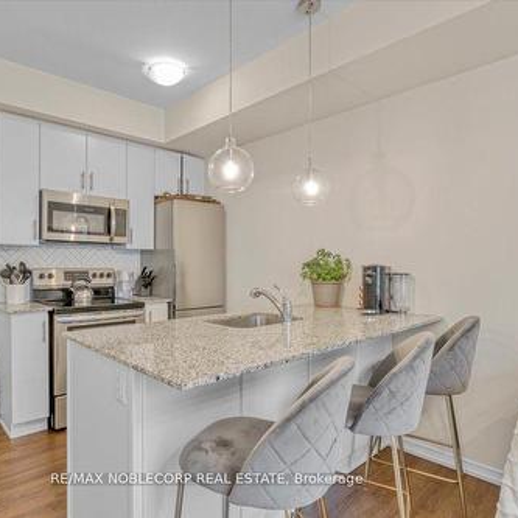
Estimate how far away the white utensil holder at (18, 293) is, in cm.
310.3
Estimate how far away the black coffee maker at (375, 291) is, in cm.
252.7
